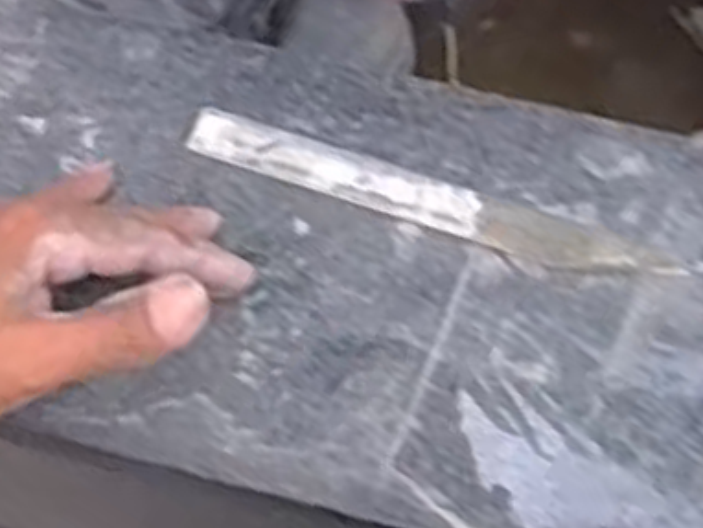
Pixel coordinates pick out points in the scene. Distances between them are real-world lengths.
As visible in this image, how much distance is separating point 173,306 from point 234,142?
0.469 ft

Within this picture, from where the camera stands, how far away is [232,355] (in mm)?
544

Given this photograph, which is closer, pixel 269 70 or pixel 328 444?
pixel 328 444

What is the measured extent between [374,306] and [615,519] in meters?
0.128

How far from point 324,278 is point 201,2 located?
178 millimetres

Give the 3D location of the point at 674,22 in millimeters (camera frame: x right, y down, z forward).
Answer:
(195, -146, 810)

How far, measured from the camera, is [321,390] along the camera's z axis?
541 mm

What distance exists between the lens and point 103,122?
1.941ft

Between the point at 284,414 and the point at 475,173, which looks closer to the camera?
the point at 284,414

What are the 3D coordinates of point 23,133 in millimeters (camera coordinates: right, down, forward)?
(-149, -59, 586)

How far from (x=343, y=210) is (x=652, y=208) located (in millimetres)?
137

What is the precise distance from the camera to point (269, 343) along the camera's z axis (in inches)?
21.59

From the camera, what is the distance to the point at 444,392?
54.4 centimetres

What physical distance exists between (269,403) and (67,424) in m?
0.082

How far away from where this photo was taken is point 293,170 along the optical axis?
0.587 m

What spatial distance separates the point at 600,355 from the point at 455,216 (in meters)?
0.086

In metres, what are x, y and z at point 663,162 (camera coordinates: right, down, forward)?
(0.140, -0.046, 0.607)

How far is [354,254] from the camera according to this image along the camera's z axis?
1.875 ft

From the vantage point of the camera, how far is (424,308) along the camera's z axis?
562mm

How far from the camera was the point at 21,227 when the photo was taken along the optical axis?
48.2 centimetres
